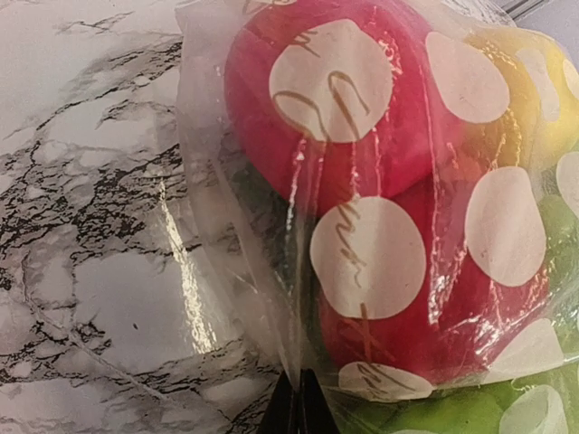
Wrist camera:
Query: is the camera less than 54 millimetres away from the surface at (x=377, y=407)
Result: No
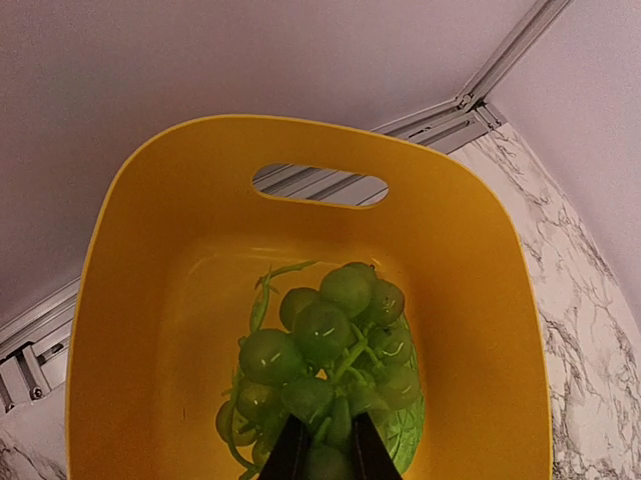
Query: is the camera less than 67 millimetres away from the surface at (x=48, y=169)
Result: No
